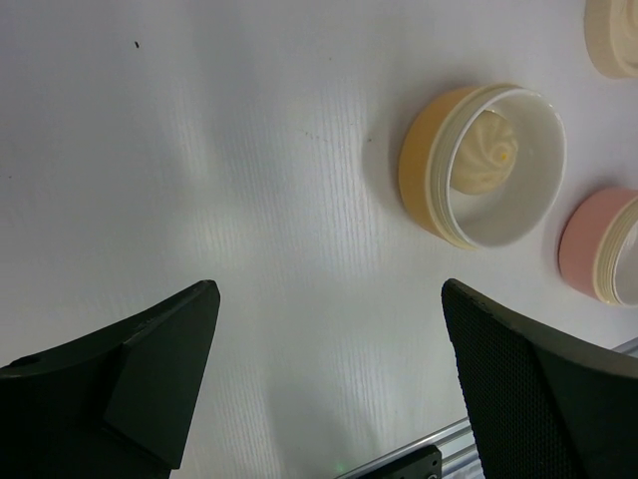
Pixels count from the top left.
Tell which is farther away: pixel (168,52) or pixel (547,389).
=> pixel (168,52)
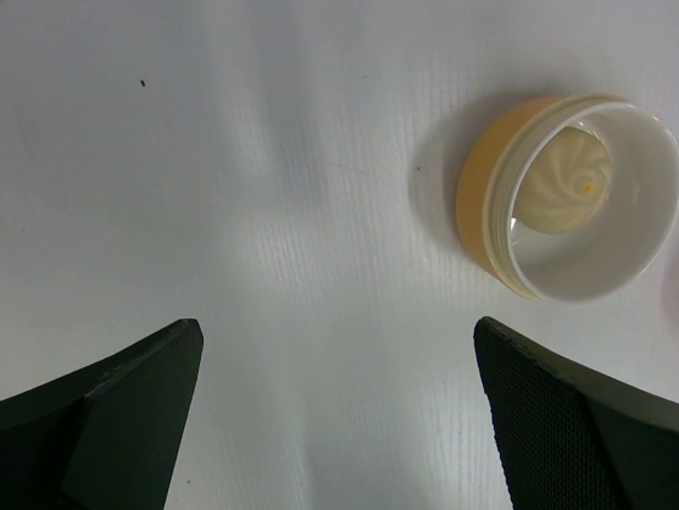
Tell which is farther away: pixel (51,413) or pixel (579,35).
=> pixel (579,35)
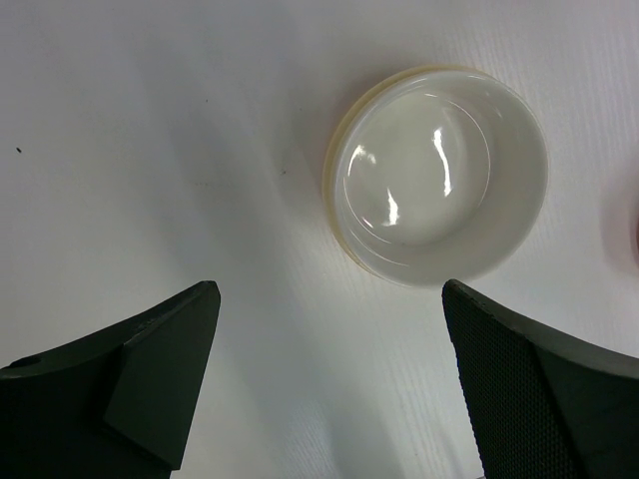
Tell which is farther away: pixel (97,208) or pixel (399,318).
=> pixel (399,318)
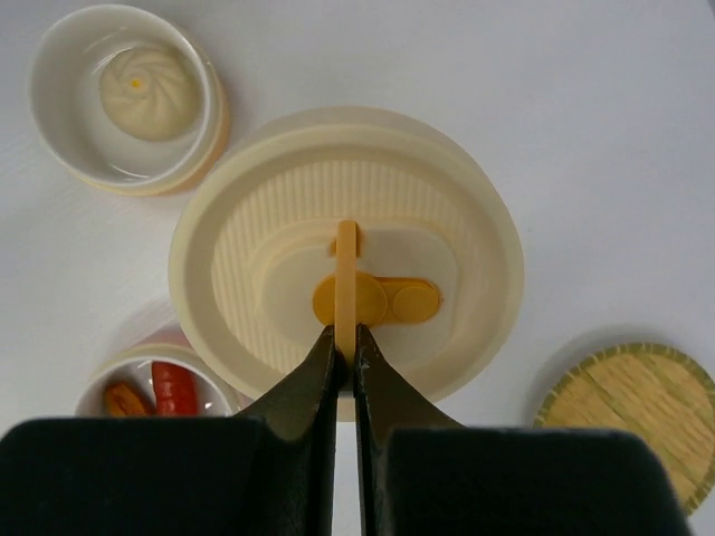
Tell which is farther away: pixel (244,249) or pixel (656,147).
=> pixel (656,147)
